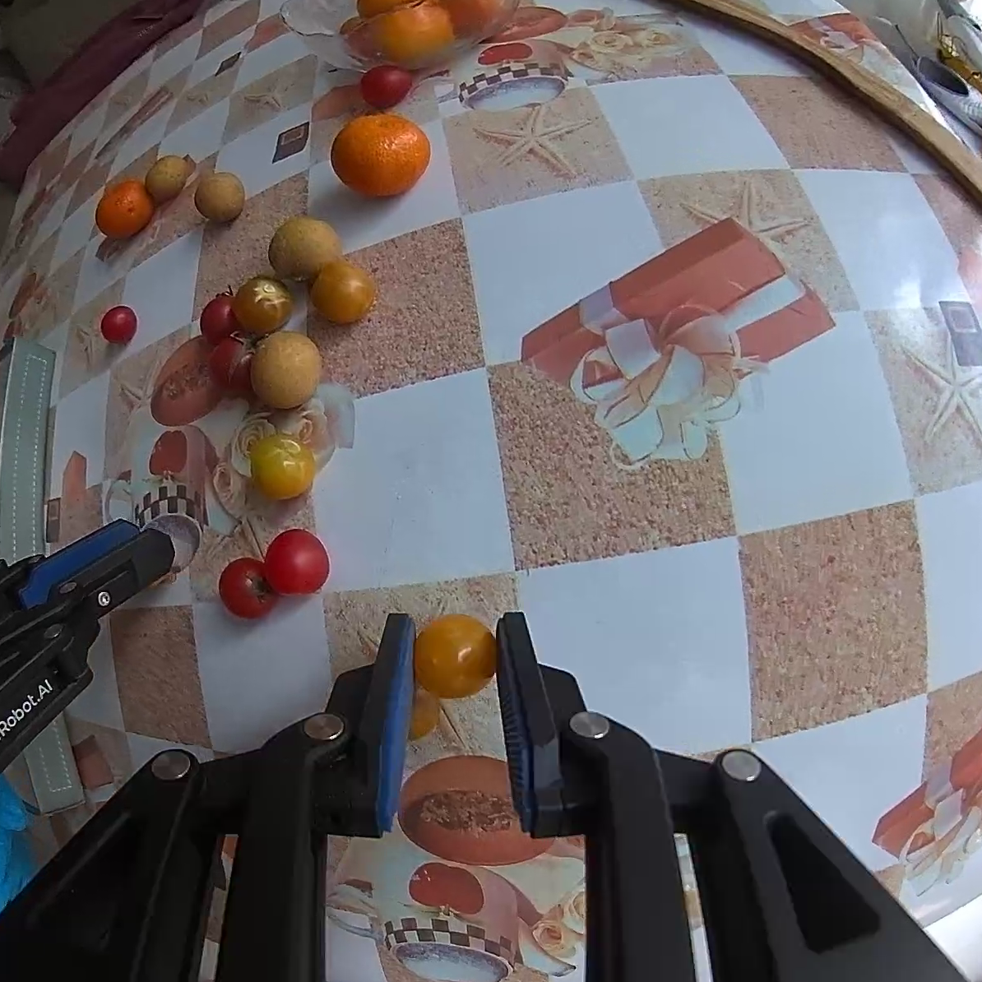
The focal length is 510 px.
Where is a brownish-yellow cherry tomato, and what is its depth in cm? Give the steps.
Pixel: (453, 649)
Endpoints: (455, 614), (455, 698)
Size in pixels = 698 - 614 = 84 px
Actual size ≈ 2.0 cm
Distance = focal length × actual size / size in pixels = 510 × 2.0 / 84 = 12.1 cm
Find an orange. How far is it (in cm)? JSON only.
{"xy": [380, 152], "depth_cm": 14.9}
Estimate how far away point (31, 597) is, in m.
0.139
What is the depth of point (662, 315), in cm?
14.0
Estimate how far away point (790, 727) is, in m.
0.115
